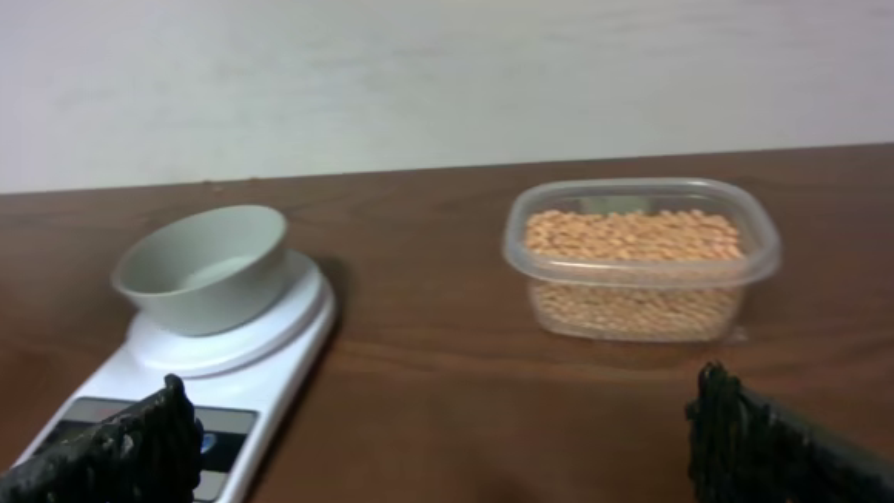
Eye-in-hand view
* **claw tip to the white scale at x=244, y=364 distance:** 27.1 cm
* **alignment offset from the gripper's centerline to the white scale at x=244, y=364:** 12.9 cm left; 13.4 cm down
